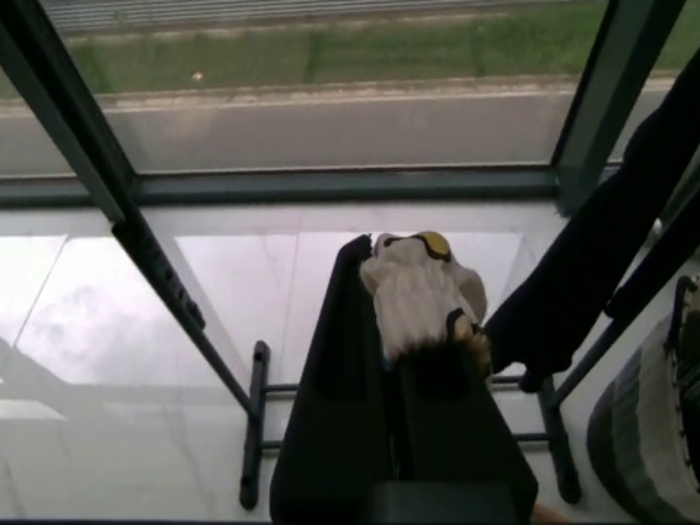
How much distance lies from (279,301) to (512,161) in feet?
2.98

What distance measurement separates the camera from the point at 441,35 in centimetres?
127.7

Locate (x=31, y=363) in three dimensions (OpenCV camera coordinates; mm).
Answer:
(-903, 288, 1309)

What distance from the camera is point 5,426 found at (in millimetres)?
1197

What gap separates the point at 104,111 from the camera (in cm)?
149.9

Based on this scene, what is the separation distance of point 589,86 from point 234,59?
99.1 cm

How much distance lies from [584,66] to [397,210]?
0.67 meters

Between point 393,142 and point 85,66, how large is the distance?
962 mm

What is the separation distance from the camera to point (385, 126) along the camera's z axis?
1.52 m

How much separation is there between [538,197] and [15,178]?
1.89 m

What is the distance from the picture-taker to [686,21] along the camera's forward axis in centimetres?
118.4

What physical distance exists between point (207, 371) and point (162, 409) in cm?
14.7

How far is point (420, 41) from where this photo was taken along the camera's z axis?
1.29 m

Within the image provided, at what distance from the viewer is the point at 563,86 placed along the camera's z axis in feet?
4.54

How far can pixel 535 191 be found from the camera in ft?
5.22

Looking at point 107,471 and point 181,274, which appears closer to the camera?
point 107,471

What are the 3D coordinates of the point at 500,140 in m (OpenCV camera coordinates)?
(0.487, -0.392, 1.557)

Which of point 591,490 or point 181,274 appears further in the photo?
point 181,274

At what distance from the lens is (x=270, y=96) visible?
4.757 feet

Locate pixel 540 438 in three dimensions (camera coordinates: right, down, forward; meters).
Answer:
(0.447, 0.415, 1.131)
